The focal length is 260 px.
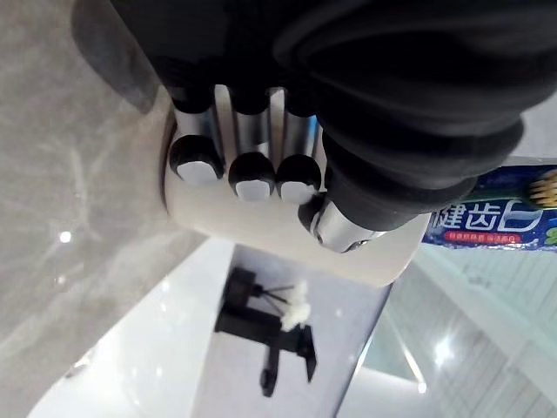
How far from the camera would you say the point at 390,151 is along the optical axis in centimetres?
6.1

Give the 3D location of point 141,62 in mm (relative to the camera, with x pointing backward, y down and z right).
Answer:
(-140, -82, -77)

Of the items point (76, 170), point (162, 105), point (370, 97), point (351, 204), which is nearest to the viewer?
point (370, 97)

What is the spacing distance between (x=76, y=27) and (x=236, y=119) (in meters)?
0.073

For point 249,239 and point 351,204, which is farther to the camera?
point 249,239

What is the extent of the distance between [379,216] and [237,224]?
4.62 inches

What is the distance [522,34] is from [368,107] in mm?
27

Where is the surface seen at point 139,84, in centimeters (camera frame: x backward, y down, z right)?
(-14.3, -7.2, -8.0)

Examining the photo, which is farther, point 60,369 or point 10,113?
point 60,369

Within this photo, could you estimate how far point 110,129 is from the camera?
13.4 cm

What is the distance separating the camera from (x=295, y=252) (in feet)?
0.595

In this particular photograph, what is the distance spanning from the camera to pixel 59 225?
122 millimetres

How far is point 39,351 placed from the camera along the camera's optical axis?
0.424 feet

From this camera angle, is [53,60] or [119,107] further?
[119,107]

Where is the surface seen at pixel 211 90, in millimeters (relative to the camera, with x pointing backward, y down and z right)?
(-94, -45, -27)

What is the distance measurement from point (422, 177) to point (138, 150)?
157 mm

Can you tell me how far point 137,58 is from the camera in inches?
5.39

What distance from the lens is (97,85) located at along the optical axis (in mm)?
120

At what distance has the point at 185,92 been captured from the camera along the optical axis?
91 mm

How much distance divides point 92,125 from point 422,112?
0.140 metres

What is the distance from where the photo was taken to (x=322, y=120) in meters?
0.069

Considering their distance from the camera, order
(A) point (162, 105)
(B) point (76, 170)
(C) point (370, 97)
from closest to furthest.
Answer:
(C) point (370, 97), (B) point (76, 170), (A) point (162, 105)

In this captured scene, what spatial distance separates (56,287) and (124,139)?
83mm
